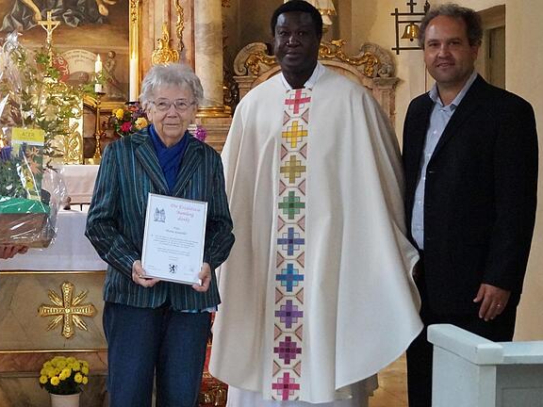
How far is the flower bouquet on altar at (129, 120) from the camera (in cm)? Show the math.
Opposite edges: (108, 129), (143, 111)
Actual size ≈ 29.6 cm
Size in the image = √((143 - 108)² + (129 - 111)²) = 39 px
Focal length ≈ 910 px
Depth = focal length · actual size / size in the image = 910 · 29.6 / 39 = 690.7 cm
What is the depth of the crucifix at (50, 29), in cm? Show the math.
Opposite edges: (52, 10), (49, 48)
Actual size ≈ 34.3 cm
Size in the image = √((52 - 49)² + (48 - 10)²) = 38 px
Depth = focal length · actual size / size in the image = 910 · 34.3 / 38 = 821.4 cm
